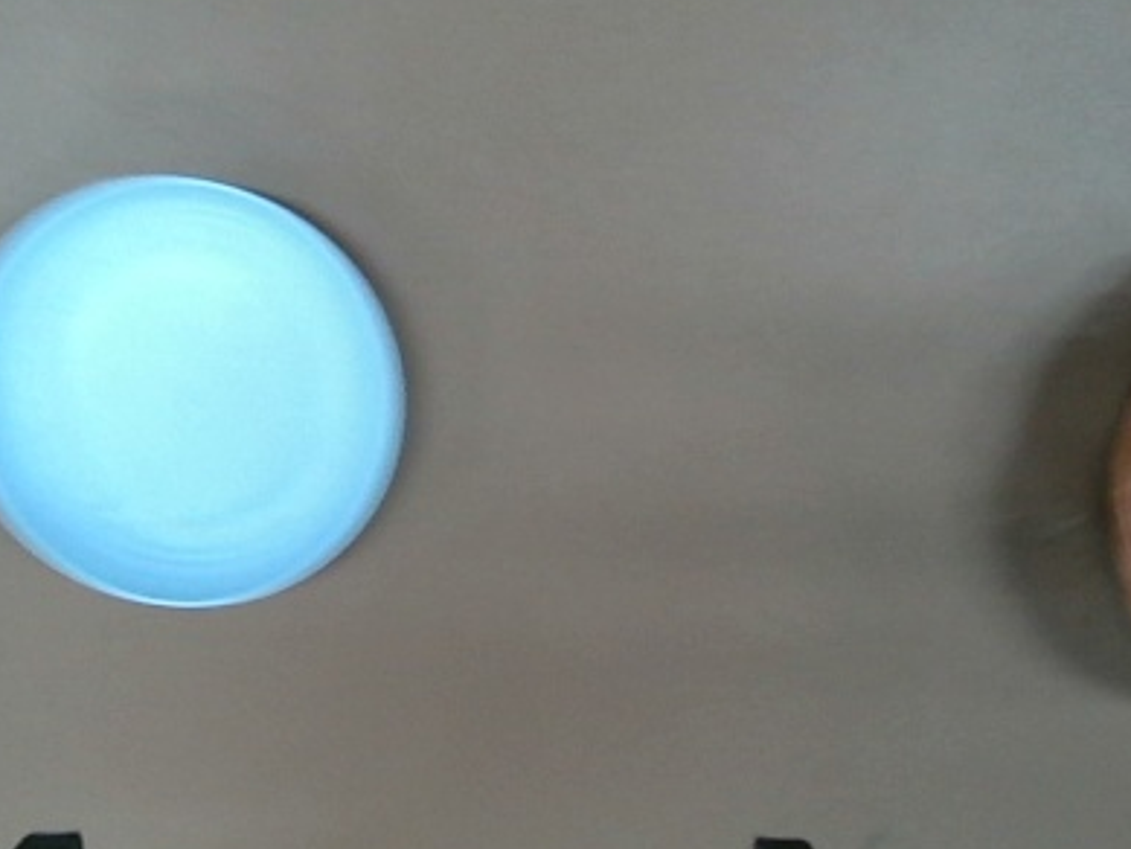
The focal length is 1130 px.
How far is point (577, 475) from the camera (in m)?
0.555
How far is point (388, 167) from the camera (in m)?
0.519
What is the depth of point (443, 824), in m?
0.593
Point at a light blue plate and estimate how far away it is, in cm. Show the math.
Position in the image: (178, 364)
Edges: (175, 178), (175, 603)
Span in pixels = 603 - 178 = 425 px
True span ~ 19.6 cm
Distance = focal length * true span / span in pixels = 1130 * 19.6 / 425 = 52.1 cm
